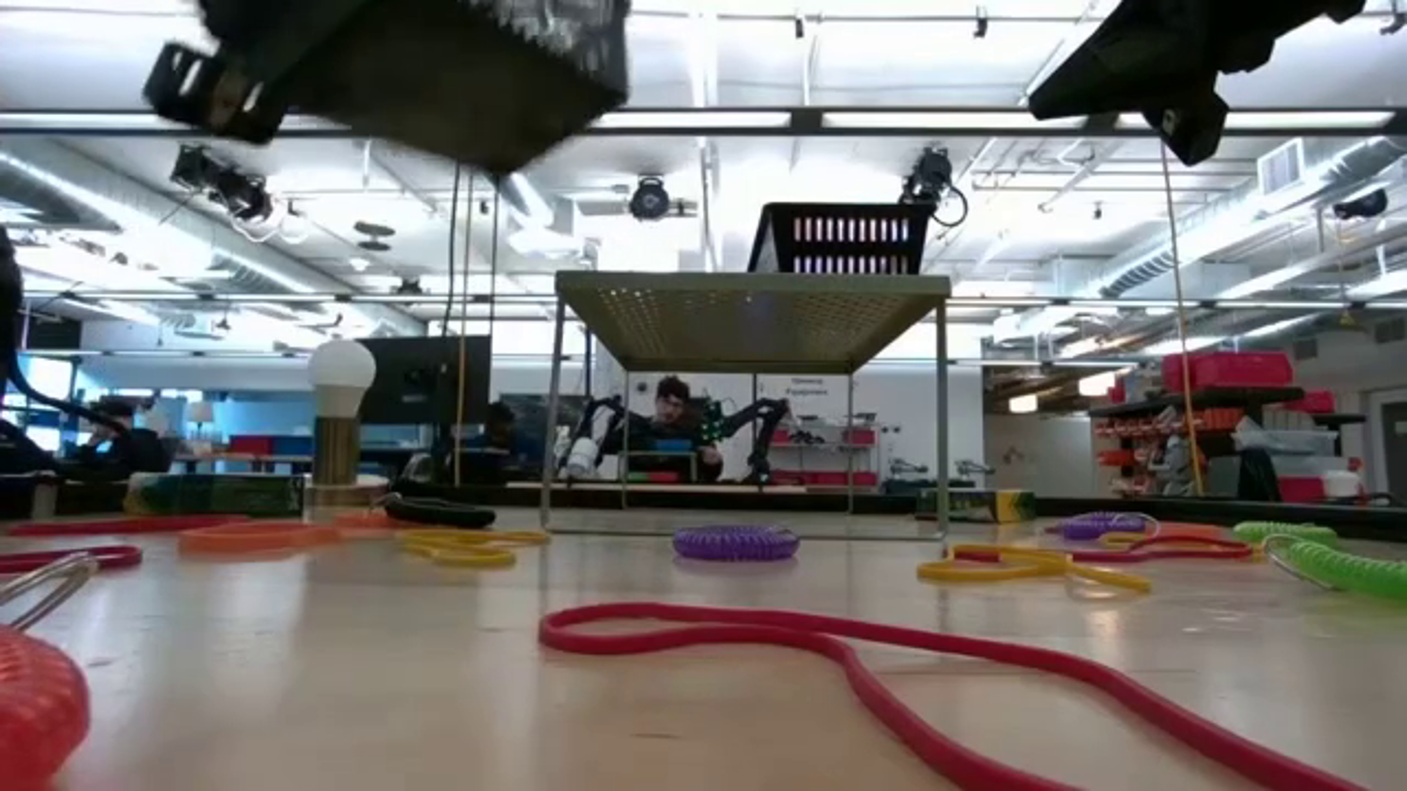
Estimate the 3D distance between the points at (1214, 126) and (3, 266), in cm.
67.6
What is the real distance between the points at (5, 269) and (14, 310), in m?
0.026
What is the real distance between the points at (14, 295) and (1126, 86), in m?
0.614
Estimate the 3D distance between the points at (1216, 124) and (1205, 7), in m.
0.092
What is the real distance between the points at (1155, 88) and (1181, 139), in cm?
8.8
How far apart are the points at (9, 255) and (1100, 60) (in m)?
0.595
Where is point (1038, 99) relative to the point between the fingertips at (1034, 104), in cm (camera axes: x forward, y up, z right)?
-0.6, 0.0, 0.0
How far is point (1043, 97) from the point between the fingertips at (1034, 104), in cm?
0.7
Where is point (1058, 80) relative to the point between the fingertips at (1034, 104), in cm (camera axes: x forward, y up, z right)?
-1.1, 0.8, 0.7
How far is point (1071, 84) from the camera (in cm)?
36.4
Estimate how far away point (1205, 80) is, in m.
0.379
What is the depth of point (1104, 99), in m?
0.367
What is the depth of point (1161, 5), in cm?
34.4
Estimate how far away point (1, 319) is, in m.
0.411
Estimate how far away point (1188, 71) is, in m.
0.358
